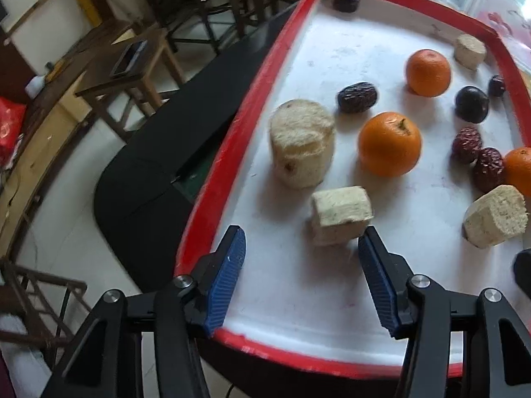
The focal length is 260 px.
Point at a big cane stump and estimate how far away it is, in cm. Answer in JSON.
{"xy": [303, 143], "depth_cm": 12.0}
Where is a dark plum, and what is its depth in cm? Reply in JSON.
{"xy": [471, 104], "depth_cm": 15.3}
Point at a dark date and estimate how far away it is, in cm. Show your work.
Location: (357, 97)
Edges: (353, 83), (361, 113)
Size in pixels = sqrt((361 - 353)^2 + (113 - 83)^2) = 31 px
Actual size: about 1.9 cm
Depth = focal length * actual size / size in pixels = 260 * 1.9 / 31 = 15.9 cm
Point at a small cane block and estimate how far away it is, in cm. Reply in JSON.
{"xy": [340, 216], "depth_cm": 10.6}
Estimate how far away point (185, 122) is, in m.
0.173
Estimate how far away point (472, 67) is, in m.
0.191
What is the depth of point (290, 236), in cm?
12.9
